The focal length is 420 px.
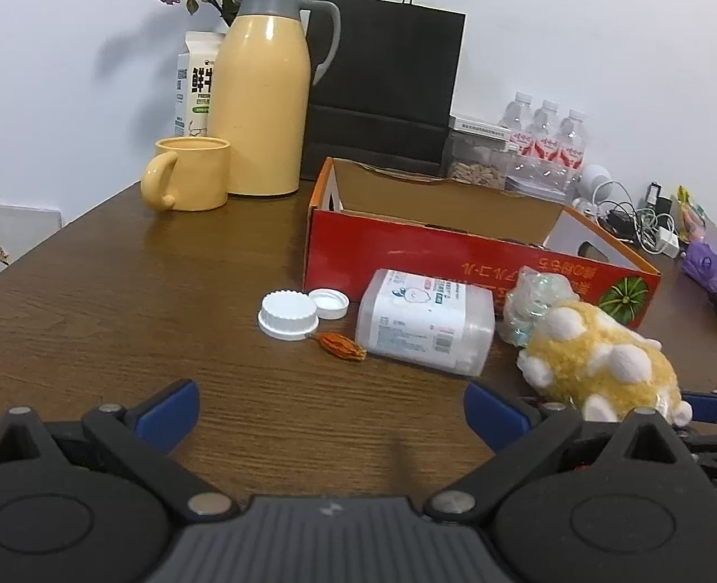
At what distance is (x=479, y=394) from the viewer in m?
0.127

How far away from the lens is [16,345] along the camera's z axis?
0.202m

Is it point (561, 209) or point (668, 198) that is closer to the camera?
point (561, 209)

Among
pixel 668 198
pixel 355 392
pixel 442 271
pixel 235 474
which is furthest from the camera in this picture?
pixel 668 198

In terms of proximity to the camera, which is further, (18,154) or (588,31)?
(18,154)

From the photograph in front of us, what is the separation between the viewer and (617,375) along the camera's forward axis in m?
0.166

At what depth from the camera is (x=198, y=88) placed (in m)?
0.536

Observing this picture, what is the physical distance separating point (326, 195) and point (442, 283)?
0.152m

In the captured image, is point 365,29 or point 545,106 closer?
point 365,29

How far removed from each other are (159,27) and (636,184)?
3.573ft

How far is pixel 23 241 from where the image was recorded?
0.805 meters

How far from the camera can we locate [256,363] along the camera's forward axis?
243mm

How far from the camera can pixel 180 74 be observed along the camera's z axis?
21.54 inches

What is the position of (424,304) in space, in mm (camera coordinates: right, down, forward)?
(40, 8, 249)

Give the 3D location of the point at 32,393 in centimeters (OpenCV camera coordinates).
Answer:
(-18.1, 5.9, 17.5)

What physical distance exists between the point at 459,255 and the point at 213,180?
0.308 meters

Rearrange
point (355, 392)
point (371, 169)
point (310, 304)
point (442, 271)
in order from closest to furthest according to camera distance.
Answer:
point (355, 392) → point (310, 304) → point (442, 271) → point (371, 169)

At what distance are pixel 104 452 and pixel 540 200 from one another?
0.553 m

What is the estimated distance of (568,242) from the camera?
485 mm

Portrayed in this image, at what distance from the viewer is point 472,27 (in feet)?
2.146

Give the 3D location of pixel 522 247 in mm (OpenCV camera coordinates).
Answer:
(126, -33, 300)

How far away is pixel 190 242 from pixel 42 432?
34.0cm
